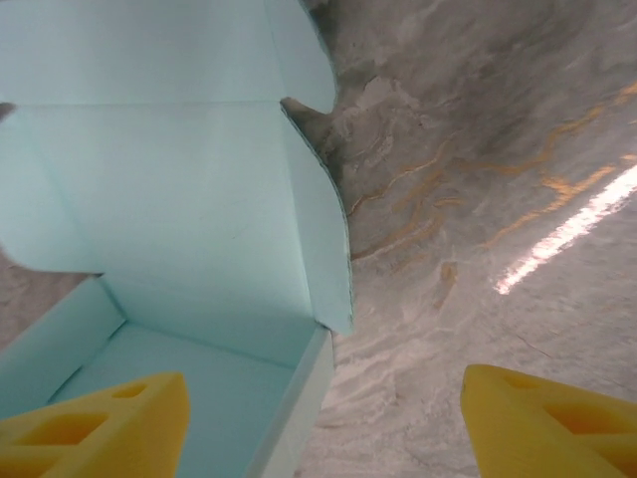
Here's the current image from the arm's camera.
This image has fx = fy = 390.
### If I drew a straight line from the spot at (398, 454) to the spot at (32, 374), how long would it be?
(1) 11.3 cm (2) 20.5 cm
2

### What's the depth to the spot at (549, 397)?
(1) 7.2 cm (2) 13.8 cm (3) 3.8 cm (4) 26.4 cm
1

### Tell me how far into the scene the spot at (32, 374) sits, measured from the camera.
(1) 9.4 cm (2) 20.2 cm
2

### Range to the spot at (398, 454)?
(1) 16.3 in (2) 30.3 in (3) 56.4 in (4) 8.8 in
4

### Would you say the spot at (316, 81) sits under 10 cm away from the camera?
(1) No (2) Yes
1

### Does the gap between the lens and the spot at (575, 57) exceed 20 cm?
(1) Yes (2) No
2

